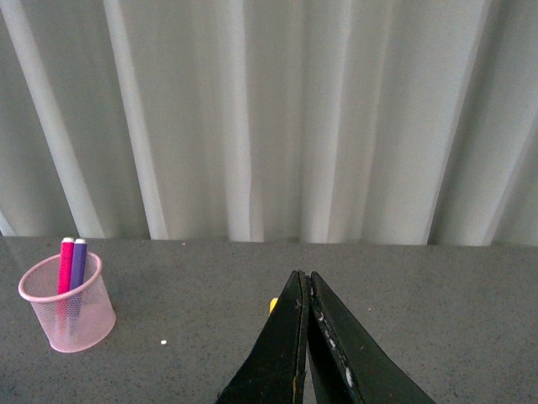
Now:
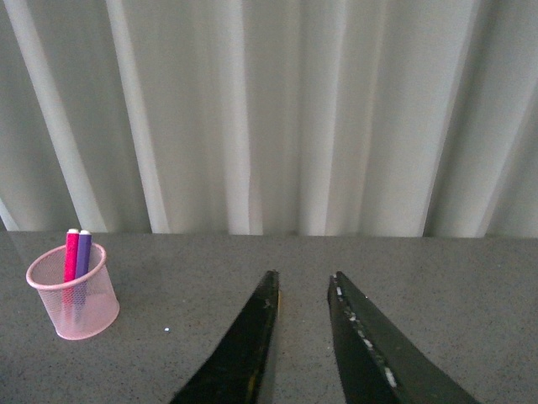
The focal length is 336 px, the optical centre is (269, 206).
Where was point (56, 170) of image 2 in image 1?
[53, 174]
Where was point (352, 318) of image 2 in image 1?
on the gripper
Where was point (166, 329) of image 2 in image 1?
[164, 341]
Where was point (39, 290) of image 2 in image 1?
[32, 302]
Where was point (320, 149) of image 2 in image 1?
[323, 155]
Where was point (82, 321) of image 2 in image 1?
[77, 334]
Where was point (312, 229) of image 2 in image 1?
[314, 236]
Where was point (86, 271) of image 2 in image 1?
[81, 282]
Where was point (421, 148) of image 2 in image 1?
[427, 154]
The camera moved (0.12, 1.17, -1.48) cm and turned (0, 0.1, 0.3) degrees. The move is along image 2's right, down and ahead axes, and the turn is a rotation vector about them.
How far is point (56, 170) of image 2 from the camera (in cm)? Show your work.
In image 1: (53, 174)
Lens distortion: small
With the camera's turn undone = (53, 174) rotated by (0, -0.1, -0.3) degrees = (52, 175)
Disparity in y = 175 − 170 = 5 px, too small to triangulate
Depth ≈ 65.1 cm
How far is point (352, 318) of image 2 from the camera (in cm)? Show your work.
In image 1: it moves with the camera, so can't triangulate
Depth ≈ 7.6 cm
